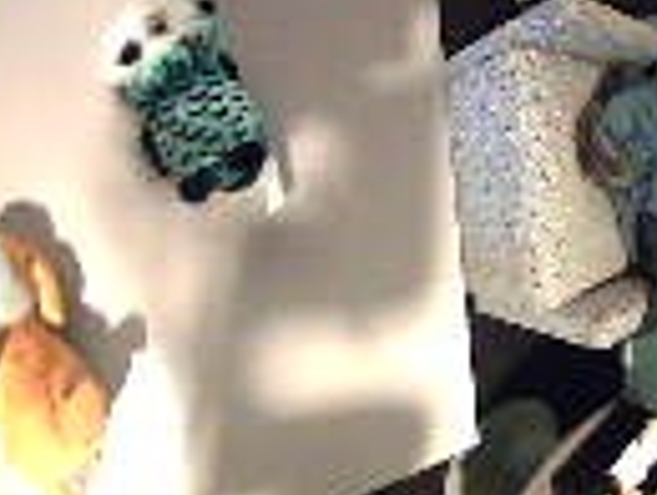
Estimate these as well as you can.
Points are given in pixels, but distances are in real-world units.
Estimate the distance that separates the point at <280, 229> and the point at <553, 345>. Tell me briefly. My estimate is 1503 millimeters.
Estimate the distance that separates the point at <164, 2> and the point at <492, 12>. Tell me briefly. My estimate is 1491 millimeters.
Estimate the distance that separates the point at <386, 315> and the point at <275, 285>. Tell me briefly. My estimate is 103 millimeters.
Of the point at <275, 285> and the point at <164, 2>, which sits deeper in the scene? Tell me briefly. The point at <275, 285> is more distant.
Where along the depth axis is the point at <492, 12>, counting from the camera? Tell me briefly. I'd estimate 1278 millimeters.
